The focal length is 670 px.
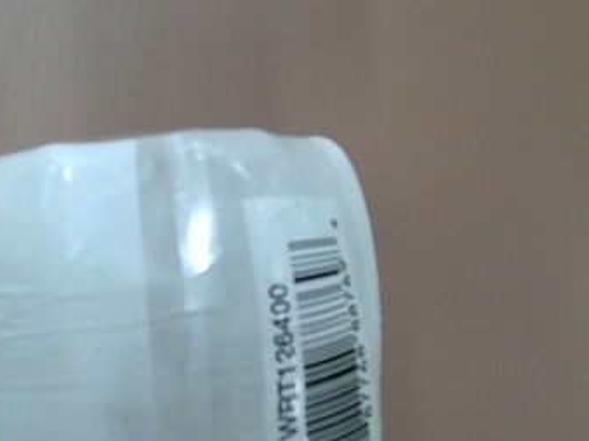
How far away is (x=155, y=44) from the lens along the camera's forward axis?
25.6cm

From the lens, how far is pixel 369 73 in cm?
27.7

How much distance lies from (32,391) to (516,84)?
25.4 cm

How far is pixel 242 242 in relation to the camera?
0.315 ft

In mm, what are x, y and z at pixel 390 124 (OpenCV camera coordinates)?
(39, -39, 280)

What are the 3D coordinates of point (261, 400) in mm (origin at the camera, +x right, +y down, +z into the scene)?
(-5, 25, 93)

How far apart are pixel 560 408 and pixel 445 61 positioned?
16.5cm

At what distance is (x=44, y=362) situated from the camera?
89 mm

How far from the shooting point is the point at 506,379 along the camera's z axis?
0.991ft

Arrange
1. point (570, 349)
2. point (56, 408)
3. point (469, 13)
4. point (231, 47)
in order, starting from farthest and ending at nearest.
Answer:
1. point (570, 349)
2. point (469, 13)
3. point (231, 47)
4. point (56, 408)

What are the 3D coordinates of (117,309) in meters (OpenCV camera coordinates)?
(-0.024, 0.012, 0.090)

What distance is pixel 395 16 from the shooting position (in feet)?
0.909

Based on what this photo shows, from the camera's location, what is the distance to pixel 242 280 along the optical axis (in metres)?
0.095

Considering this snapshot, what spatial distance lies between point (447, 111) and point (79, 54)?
0.490ft

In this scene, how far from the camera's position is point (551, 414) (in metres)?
0.309

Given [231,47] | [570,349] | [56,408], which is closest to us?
[56,408]

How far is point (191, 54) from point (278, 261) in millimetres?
180

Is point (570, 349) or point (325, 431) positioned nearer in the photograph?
point (325, 431)

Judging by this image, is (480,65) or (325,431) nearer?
(325,431)

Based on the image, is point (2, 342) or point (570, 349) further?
point (570, 349)

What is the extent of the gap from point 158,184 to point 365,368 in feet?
0.141

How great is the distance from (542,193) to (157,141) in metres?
0.237

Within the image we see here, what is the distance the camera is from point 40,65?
0.248 meters
